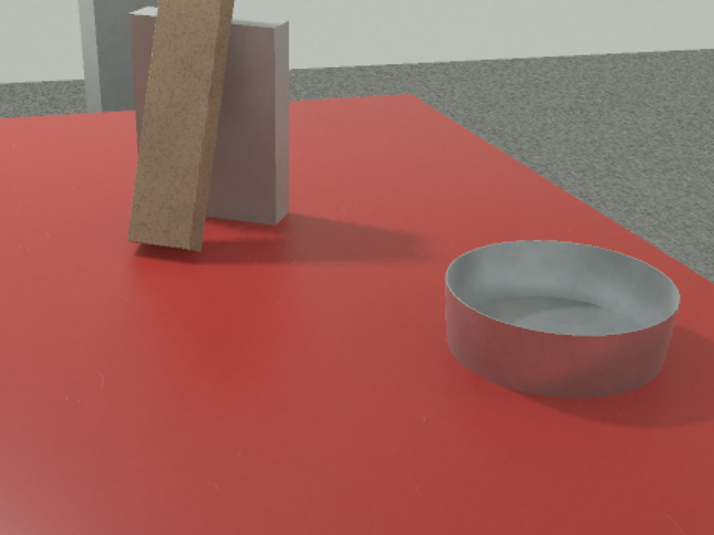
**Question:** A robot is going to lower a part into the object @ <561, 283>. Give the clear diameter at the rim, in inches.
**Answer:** 6

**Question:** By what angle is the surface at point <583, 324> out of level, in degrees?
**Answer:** 0

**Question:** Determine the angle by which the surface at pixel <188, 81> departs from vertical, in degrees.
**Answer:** 25

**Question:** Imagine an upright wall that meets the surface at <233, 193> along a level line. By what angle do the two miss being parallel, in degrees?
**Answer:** 0

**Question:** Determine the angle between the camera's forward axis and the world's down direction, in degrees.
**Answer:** 67

